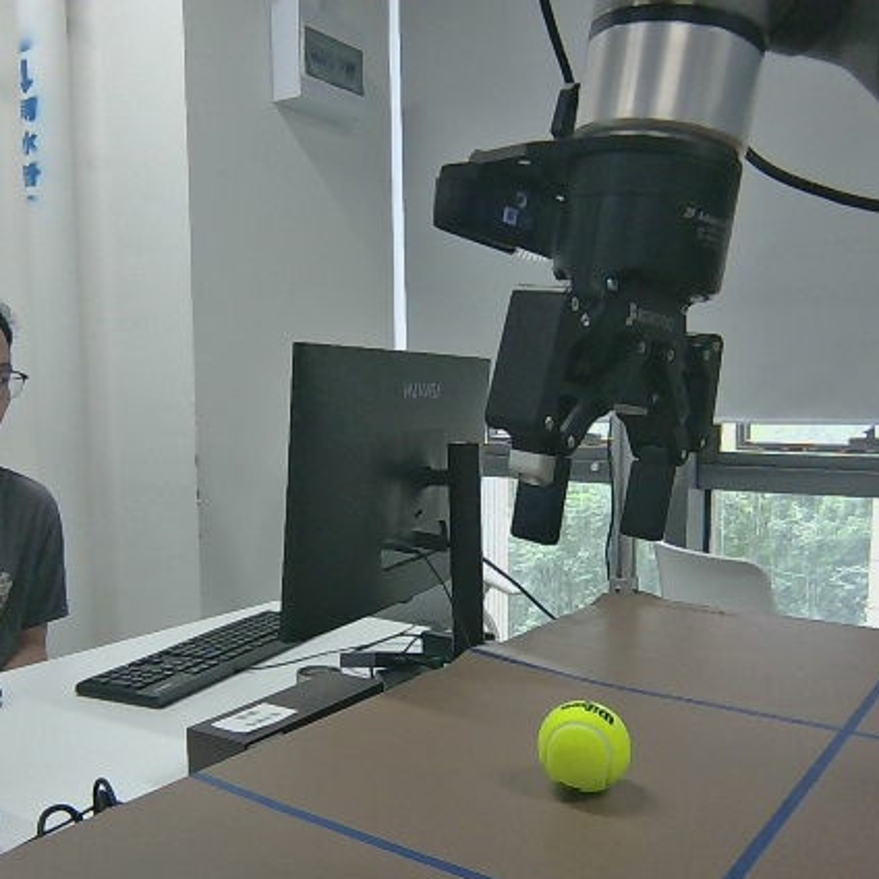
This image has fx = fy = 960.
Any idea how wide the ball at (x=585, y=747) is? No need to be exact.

68 millimetres

